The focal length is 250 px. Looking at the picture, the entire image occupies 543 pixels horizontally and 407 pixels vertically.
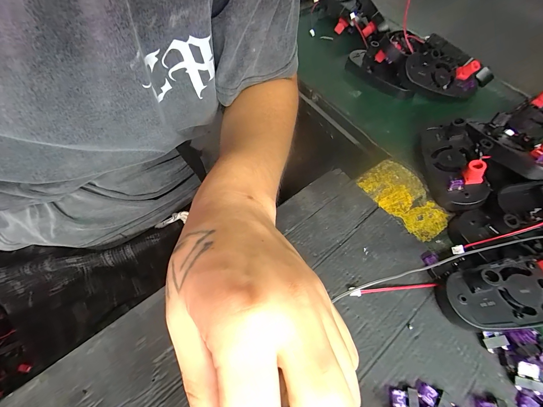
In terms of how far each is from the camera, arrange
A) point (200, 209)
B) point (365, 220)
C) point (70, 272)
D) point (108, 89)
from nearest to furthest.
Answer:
point (200, 209) → point (108, 89) → point (365, 220) → point (70, 272)

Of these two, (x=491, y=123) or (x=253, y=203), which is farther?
(x=491, y=123)

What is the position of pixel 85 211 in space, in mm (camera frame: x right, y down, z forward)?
(-214, 9, 288)

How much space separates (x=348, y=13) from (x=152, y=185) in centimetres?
42.7

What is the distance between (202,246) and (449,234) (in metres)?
0.245

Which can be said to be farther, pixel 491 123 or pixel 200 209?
pixel 491 123

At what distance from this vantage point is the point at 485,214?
24.9 cm

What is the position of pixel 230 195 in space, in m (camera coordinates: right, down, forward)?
(-0.026, -0.005, 0.158)

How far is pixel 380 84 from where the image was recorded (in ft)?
1.238

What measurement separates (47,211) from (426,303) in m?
0.392

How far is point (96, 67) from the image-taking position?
0.173 meters

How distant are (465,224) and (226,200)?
23.7 cm

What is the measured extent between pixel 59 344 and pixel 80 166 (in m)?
0.191

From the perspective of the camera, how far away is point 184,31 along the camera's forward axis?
0.193m

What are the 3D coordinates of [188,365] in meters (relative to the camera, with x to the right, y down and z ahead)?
(-0.039, 0.077, 0.120)

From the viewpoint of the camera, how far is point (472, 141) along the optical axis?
0.913ft

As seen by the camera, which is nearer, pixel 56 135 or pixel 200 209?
pixel 200 209

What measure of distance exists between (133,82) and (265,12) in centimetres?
12.2

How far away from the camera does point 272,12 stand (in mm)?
213

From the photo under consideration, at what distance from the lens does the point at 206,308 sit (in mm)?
102

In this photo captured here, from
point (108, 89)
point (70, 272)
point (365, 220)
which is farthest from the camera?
point (70, 272)

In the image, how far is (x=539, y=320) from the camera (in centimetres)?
18.6

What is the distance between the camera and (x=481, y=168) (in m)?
0.238
